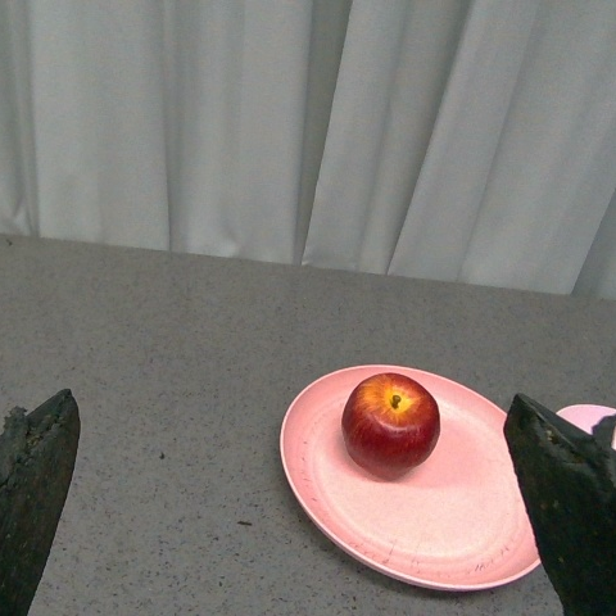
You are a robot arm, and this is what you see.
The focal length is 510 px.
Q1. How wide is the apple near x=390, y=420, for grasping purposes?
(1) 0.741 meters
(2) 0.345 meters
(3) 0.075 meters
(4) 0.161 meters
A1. (3) 0.075 meters

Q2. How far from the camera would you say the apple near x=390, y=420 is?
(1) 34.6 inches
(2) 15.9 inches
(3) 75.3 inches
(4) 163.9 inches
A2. (2) 15.9 inches

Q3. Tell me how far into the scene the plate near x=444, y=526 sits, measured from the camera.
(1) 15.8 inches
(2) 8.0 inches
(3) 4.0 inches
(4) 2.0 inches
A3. (1) 15.8 inches

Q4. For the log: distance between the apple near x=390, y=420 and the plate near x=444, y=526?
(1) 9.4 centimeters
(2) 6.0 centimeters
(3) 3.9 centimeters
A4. (1) 9.4 centimeters

